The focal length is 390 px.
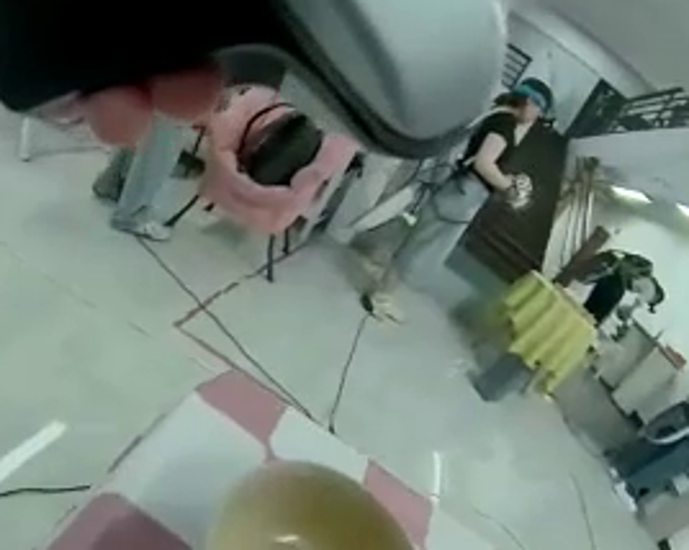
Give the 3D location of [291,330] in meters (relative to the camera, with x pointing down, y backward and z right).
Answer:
(0.245, -1.756, -0.234)

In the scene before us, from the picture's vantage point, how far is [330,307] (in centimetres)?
218.4

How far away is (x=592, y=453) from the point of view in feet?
9.502

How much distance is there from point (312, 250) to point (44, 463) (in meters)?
2.297

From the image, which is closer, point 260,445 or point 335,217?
point 260,445

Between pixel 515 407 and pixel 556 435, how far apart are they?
1.596 ft

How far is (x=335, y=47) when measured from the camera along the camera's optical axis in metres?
0.068

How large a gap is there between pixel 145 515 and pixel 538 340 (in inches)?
105.98

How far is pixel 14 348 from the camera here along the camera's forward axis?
0.825 m

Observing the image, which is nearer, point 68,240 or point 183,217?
point 68,240

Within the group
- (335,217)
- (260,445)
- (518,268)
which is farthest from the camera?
(518,268)

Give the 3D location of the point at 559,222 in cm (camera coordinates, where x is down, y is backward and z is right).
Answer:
(-67.3, -447.9, 240.3)

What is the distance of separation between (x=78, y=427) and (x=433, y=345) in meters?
2.210

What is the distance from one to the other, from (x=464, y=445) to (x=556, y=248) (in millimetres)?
3415

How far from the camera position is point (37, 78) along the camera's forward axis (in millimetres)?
74

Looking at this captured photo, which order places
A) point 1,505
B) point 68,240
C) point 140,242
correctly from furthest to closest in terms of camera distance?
point 140,242 > point 68,240 > point 1,505

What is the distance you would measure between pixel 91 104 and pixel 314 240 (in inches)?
116.21

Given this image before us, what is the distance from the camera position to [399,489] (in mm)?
269

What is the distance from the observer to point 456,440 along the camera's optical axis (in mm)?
1778

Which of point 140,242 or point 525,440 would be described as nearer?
point 140,242

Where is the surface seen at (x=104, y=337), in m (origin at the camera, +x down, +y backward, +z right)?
(0.165, -1.064, -0.754)

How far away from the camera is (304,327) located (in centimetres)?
184.3

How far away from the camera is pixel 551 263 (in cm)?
446.9
